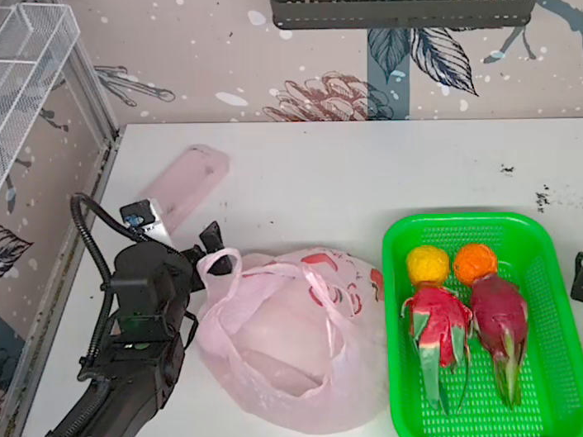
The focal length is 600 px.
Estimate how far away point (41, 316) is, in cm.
102.9
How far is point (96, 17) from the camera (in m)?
1.095
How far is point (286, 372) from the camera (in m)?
0.890
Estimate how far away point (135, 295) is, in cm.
65.4
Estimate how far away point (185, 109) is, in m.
1.260
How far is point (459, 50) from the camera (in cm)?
118.1
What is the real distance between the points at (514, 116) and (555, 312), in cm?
50.3
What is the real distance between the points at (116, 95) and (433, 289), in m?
0.777
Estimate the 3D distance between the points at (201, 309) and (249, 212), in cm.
33.6
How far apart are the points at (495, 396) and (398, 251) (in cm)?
25.9
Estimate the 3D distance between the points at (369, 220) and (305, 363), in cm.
29.5
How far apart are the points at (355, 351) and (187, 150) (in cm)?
61.5
